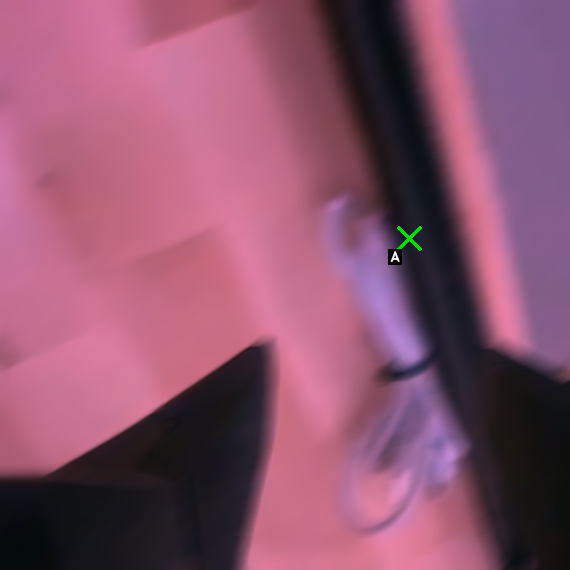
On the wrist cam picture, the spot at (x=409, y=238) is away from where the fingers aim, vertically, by 0.009 m up.
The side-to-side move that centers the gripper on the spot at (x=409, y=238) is 0.014 m to the right.
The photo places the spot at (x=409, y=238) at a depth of 0.171 m.
